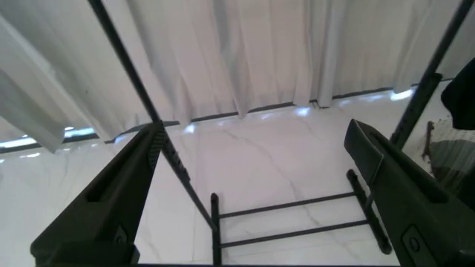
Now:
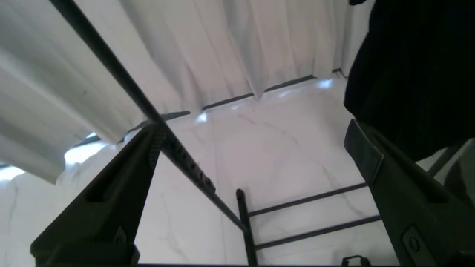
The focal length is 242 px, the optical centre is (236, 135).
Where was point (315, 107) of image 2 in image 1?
[291, 129]
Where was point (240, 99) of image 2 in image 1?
[226, 116]
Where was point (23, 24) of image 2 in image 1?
[47, 27]
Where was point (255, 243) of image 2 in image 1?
[222, 242]
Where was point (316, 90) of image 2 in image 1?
[294, 116]
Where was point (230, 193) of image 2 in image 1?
[205, 196]
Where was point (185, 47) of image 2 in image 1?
[182, 64]
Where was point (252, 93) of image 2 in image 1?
[237, 112]
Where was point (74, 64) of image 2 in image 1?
[83, 66]
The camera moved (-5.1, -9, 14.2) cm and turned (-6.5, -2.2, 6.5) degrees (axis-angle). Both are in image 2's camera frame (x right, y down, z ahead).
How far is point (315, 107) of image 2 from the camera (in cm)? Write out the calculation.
Same point in image 1: (291, 129)
Lens distortion: small
Corrected for the turn = (291, 129) rotated by (6.5, 2.2, -6.5) degrees = (299, 94)
Disparity in x = 299 - 315 = -16 px
Pixels from centre = 299 - 236 = 63 px
Depth = (focal length * move right - pixels from centre * move ahead) / disparity = (242 * (-5.1) - 63 * 14.2) / (-16) = (-1234.2 - 894.6) / (-16) = -2128.8 / (-16) = 133.1 cm
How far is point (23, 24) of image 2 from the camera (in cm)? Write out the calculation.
Same point in image 1: (47, 27)
Lens distortion: small
Corrected for the turn = (47, 27) rotated by (6.5, 2.2, -6.5) degrees = (39, 19)
Disparity in x = 39 - 23 = 16 px
Pixels from centre = 39 - 236 = -197 px
Depth = (focal length * move right - pixels from centre * move ahead) / disparity = (242 * (-5.1) - (-197) * 14.2) / 16 = (-1234.2 - (-2797.4)) / 16 = 1563.2 / 16 = 97.7 cm
